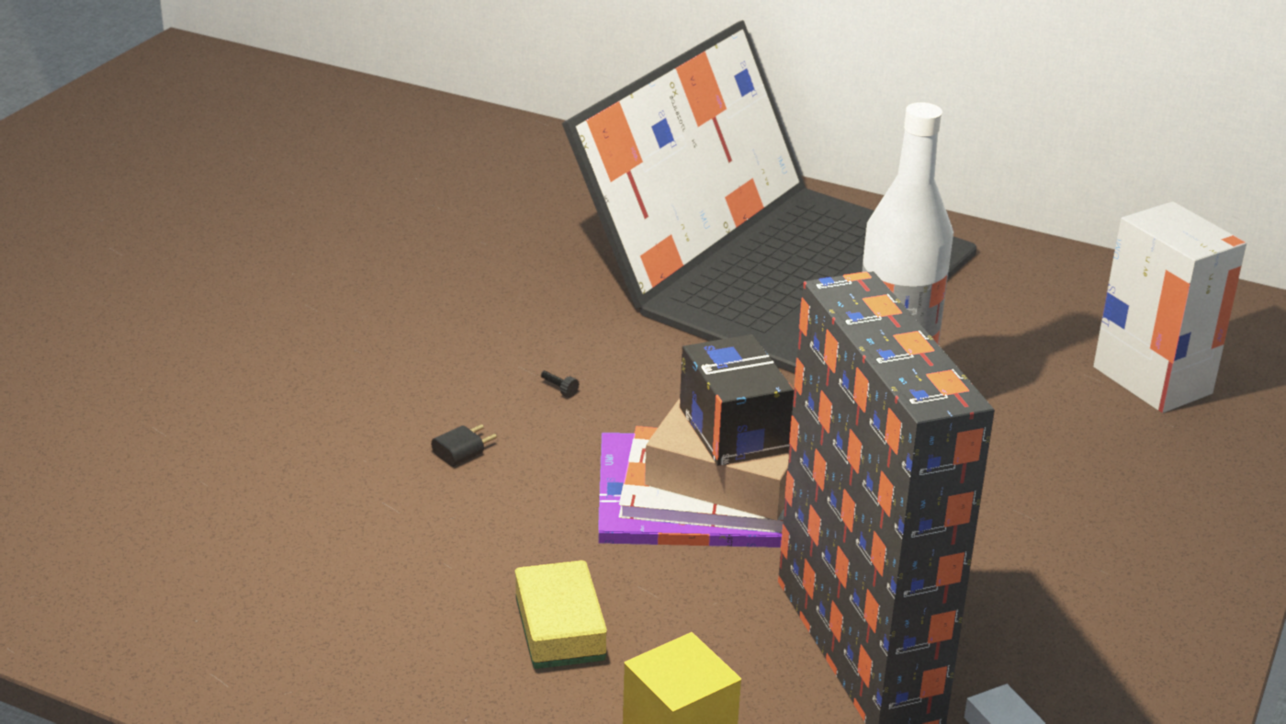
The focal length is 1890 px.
Q1. The bolt near (565, 384) and the sponge near (560, 615): which is further from the camera?
A1. The bolt lies farther out.

Q2. The box near (1168, 305) and the laptop near (715, 199): which is further from the camera?
A2. The laptop lies farther out.

Q3. Point (235, 438) and point (1097, 250): which is further from the camera?
A3. Point (1097, 250) lies farther out.

Q4. Point (687, 427) and point (646, 260): which is further from the camera?
A4. Point (646, 260) lies farther out.

Q5. Point (781, 425) and point (784, 372): which is further from the camera?
A5. Point (784, 372) lies farther out.

Q6. distance camera point (111, 390)
A6. I'd say 176 centimeters.

Q7. I want to know how far the bolt near (565, 384) is from the laptop near (715, 199).
A7. They're about 34 centimeters apart.

